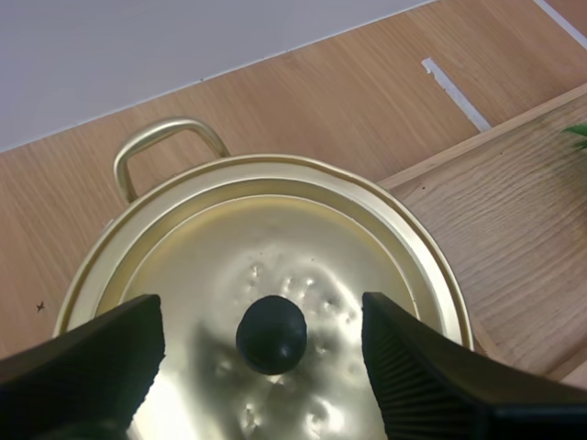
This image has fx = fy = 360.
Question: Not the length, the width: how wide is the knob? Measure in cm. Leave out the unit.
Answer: 2.5

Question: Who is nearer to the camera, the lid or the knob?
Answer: knob

